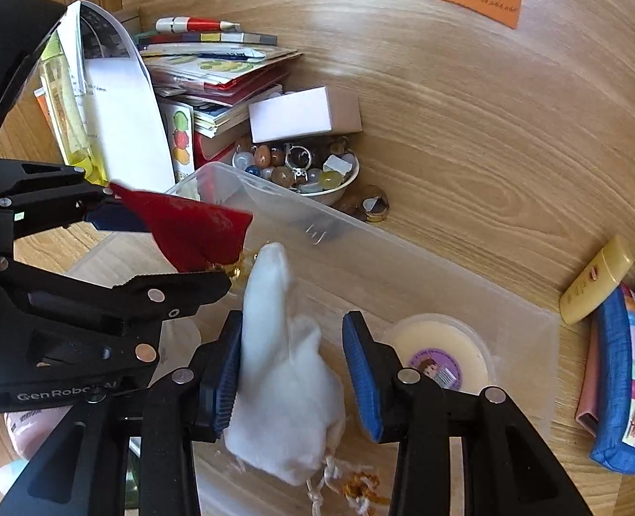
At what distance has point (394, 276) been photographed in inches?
7.03

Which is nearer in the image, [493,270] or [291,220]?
[291,220]

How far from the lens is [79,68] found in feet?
0.371

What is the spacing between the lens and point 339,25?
199 mm

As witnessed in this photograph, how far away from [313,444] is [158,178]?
254 millimetres

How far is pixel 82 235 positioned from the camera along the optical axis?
0.232 m

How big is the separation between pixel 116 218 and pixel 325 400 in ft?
0.410

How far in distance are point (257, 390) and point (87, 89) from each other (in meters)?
0.335

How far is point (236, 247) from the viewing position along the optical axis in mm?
153

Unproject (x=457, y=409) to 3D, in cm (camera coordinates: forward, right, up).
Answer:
(7.1, 4.1, -4.4)

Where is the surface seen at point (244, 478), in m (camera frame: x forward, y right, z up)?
(0.132, -0.038, -0.127)

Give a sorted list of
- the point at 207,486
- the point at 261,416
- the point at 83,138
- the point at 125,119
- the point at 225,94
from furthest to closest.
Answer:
the point at 83,138
the point at 125,119
the point at 225,94
the point at 207,486
the point at 261,416

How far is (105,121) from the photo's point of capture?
0.734 feet

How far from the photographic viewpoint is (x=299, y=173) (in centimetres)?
22.2

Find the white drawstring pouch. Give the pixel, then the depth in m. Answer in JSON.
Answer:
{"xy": [288, 389], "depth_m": 0.097}

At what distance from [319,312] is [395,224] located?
129mm

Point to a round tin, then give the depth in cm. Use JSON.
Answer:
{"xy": [436, 356], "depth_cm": 12.8}

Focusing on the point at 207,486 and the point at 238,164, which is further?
the point at 238,164

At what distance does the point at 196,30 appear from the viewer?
0.682 feet
